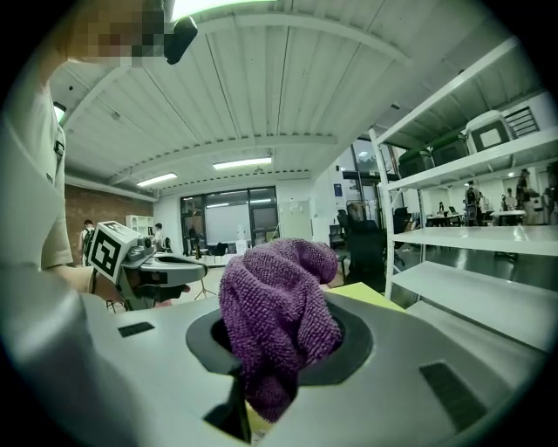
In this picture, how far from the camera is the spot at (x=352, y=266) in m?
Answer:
1.69 m
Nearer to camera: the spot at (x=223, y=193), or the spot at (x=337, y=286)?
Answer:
the spot at (x=337, y=286)
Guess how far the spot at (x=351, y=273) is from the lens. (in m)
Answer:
1.67 m
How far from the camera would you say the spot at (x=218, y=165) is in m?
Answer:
2.45 m
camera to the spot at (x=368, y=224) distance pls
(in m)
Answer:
1.66 m
